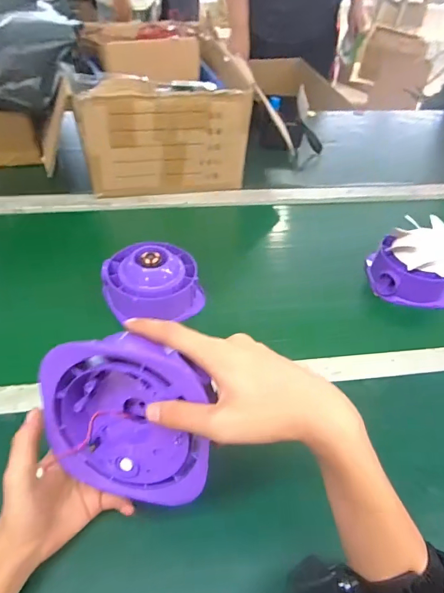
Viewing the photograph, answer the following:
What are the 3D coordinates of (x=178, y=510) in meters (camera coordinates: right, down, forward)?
(-0.042, 0.204, 0.346)

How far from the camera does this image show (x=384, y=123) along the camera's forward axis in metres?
1.091

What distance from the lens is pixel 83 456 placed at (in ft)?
1.050

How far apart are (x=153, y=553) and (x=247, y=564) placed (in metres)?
0.088

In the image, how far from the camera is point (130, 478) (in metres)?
0.308

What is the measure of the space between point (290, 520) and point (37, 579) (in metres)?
0.232

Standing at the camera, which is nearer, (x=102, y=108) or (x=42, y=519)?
(x=42, y=519)

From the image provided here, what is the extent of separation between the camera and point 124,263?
1.916 ft

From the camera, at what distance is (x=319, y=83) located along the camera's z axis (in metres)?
1.604

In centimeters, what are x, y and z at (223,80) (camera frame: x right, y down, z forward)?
(0.0, -40.9, 88.1)

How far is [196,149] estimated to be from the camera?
777 millimetres

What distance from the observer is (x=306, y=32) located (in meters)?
1.649

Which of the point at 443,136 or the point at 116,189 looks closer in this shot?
the point at 116,189

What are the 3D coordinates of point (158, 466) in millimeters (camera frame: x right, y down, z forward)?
(-52, 140, 304)

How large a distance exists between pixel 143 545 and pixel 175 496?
7.6cm

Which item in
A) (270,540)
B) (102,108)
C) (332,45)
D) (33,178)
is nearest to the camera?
(270,540)

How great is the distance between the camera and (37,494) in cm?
29.6

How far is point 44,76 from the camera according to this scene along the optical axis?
2.408 ft

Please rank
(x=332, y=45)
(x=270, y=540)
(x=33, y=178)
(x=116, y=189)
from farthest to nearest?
1. (x=332, y=45)
2. (x=33, y=178)
3. (x=116, y=189)
4. (x=270, y=540)

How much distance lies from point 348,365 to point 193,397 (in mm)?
320

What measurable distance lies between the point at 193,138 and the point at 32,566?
2.265 feet

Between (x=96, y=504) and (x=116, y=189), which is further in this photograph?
(x=116, y=189)

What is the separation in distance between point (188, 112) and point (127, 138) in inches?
4.37
